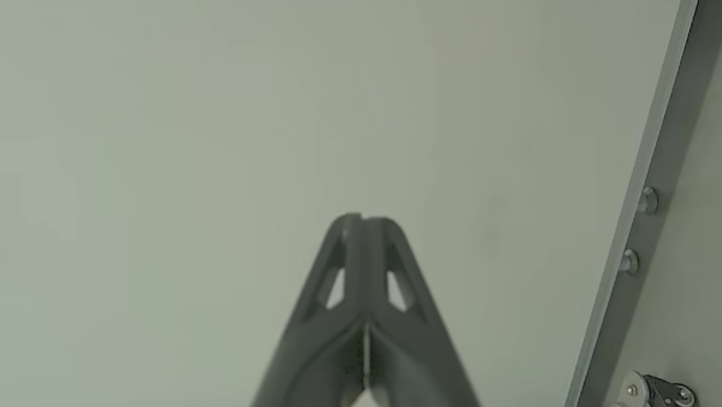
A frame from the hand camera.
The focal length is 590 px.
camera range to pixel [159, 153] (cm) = 66.1
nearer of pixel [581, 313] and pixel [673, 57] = pixel [673, 57]
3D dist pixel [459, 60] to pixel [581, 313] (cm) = 42.4
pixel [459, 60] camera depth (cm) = 64.5
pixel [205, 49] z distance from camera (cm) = 61.1
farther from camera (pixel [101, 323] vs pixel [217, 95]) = pixel [101, 323]
